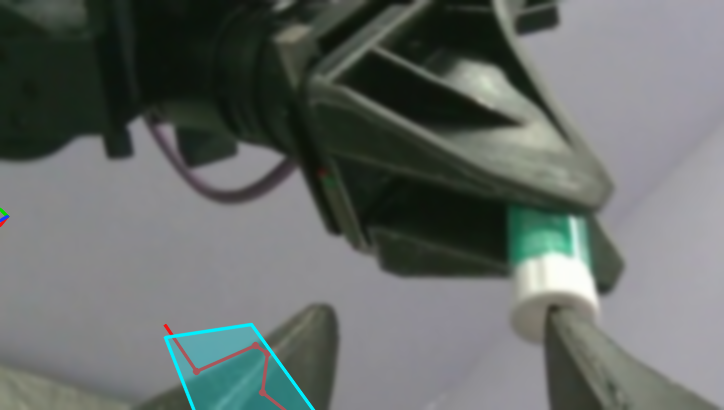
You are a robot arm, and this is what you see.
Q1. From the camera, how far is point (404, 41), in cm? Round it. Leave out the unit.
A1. 20

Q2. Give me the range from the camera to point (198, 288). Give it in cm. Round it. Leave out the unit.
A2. 77

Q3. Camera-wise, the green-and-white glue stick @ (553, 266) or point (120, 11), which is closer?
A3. green-and-white glue stick @ (553, 266)

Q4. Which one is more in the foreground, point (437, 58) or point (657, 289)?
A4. point (437, 58)

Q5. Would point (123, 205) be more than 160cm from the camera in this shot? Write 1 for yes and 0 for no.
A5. 0

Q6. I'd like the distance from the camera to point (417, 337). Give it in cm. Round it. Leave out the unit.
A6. 90

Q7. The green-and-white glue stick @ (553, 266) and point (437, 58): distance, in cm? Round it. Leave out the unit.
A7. 9

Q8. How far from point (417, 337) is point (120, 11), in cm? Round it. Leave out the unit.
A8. 70

